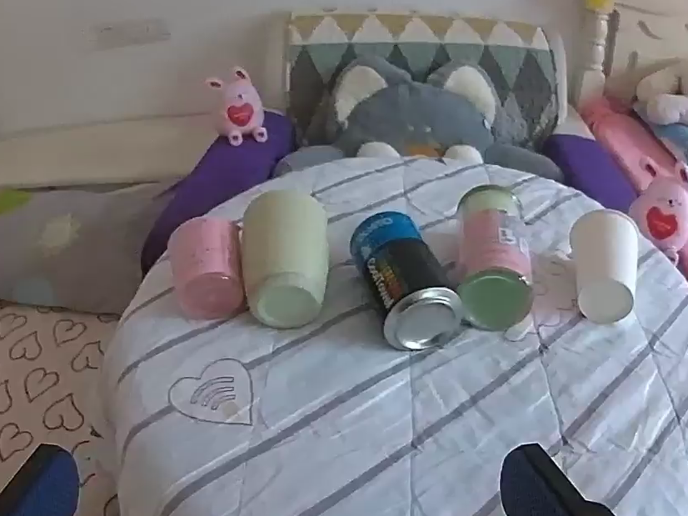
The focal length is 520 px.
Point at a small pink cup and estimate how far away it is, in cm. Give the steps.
Pixel: (203, 263)
Edge pixels: (198, 217), (208, 319)
Size in pixels = √((208 - 198)² + (319 - 217)²) = 102 px
True size ≈ 8.9 cm
Distance = focal length · true size / size in pixels = 520 · 8.9 / 102 = 45.4 cm
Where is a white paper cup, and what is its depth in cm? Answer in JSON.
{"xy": [605, 265], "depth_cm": 37.1}
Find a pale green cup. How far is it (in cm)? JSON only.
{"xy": [284, 257], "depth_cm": 40.1}
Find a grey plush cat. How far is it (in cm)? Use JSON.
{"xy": [412, 115], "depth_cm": 101.6}
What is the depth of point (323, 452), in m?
0.328
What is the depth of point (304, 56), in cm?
114.1
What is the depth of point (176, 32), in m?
1.342
